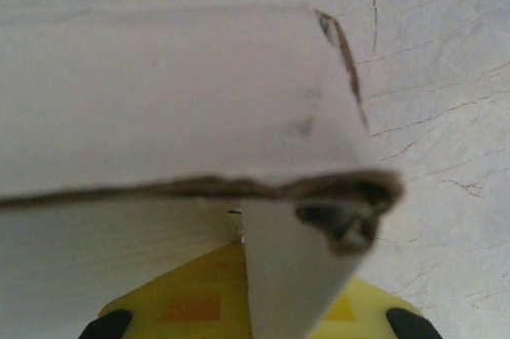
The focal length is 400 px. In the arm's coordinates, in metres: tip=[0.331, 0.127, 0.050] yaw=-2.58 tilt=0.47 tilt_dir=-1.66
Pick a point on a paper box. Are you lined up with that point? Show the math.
Paper box: at (101, 136)
Where the gripper would land: (224, 220)
Offset right in the picture ≈ -0.035 m
Offset up in the picture ≈ 0.030 m
Picture right, in the arm's axes = (cos(yaw), sin(yaw)) = (cos(-2.58), sin(-2.58)) = (-0.846, -0.533)
Picture up, in the arm's axes = (-sin(yaw), cos(yaw)) = (0.533, -0.846)
Move = offset right · picture right + offset up · picture up = -0.035 · (-0.846, -0.533) + 0.030 · (0.533, -0.846) = (0.046, -0.007) m
Goal = tip + move = (0.331, 0.127) + (0.046, -0.007) = (0.377, 0.120) m
Length of the move = √(0.046² + (-0.007)²) = 0.047 m
Lined up (within 0.02 m)? 0.047 ≥ 0.02, so no
